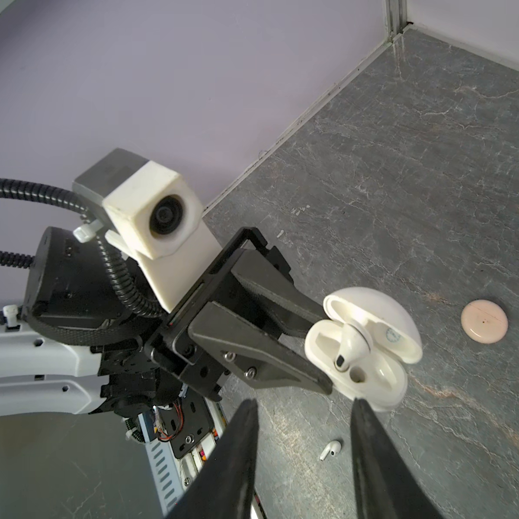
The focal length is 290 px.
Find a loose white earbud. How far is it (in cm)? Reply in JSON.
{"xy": [331, 449], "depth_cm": 36.6}
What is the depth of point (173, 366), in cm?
17.2
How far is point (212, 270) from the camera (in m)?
0.18
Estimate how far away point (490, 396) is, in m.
0.34
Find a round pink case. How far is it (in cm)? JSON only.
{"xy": [484, 320], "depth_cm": 35.1}
